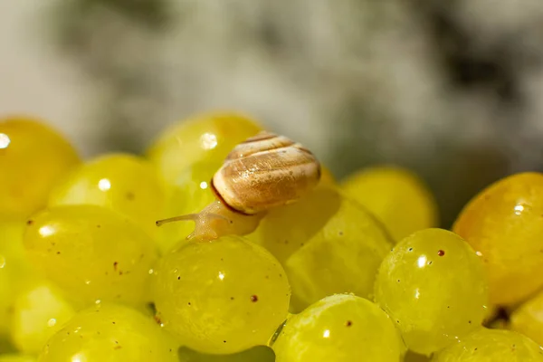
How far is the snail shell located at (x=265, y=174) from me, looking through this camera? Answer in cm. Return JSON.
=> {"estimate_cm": 11.7}
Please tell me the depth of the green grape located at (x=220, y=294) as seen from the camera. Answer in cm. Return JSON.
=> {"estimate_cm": 10.6}
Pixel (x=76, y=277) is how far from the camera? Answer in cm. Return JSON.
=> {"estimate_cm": 11.8}
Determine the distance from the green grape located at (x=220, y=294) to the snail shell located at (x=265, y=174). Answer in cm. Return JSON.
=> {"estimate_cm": 2.0}
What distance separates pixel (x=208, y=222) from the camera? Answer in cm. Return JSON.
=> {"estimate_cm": 11.9}
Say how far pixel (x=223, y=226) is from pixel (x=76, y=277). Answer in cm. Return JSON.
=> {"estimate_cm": 2.1}
